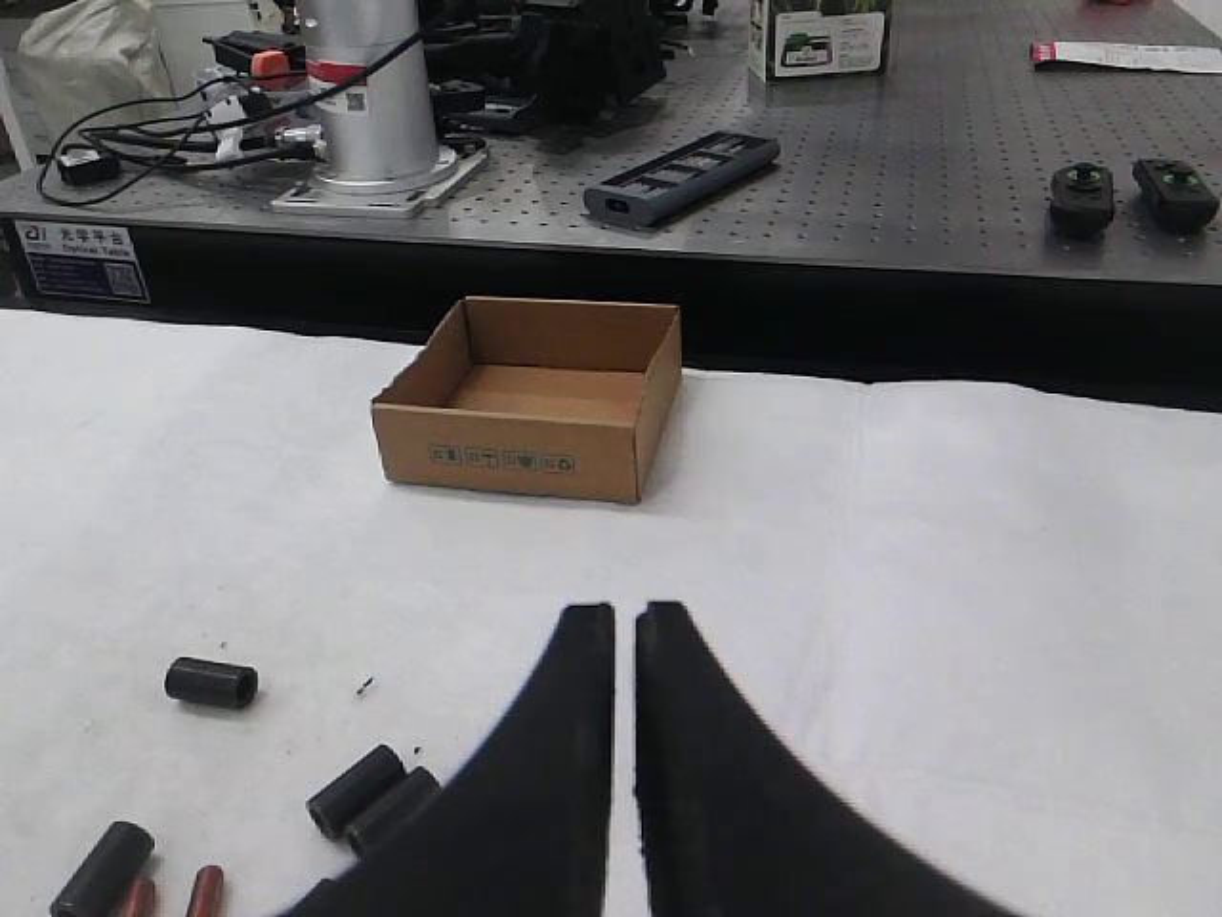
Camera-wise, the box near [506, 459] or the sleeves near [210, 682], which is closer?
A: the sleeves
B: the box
A: the sleeves

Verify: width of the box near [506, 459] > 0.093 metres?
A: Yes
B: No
A: Yes

